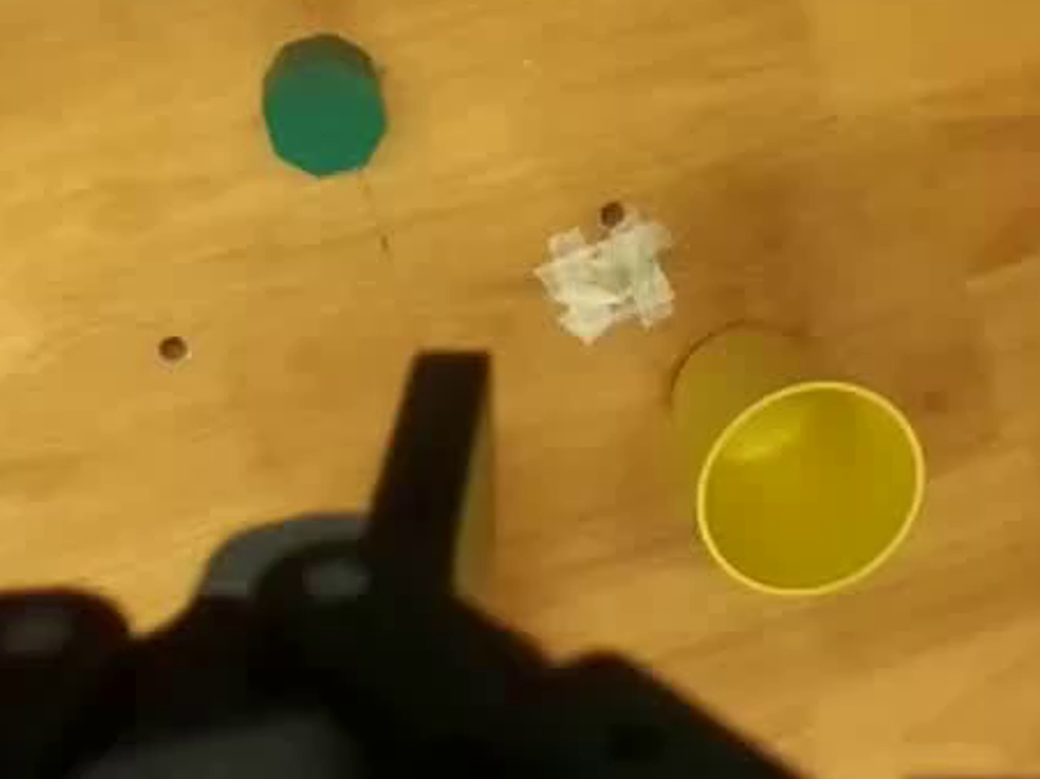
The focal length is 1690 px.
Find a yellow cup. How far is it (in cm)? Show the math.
Location: (794, 441)
Endpoints: (671, 398), (897, 544)
Size in pixels = √((897 - 671)² + (544 - 398)²) = 269 px
Actual size ≈ 9.3 cm
Depth = focal length × actual size / size in pixels = 1690 × 9.3 / 269 = 58.4 cm
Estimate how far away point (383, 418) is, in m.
0.609
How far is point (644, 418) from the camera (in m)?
0.630
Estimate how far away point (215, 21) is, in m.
0.554
